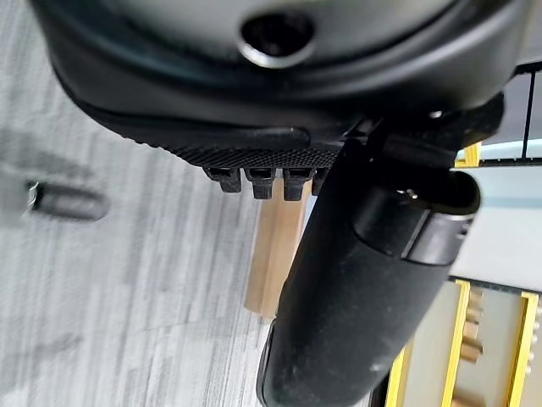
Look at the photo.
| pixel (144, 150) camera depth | 613 millimeters. |
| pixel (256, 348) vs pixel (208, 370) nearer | Pixel (208, 370). |
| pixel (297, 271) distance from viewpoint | 69 millimeters. |
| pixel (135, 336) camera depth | 657 millimeters. |
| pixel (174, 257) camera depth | 713 millimeters. |
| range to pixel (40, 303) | 503 millimeters. |
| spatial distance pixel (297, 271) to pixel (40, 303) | 672 millimeters. |
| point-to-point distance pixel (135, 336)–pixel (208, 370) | 323 millimeters. |
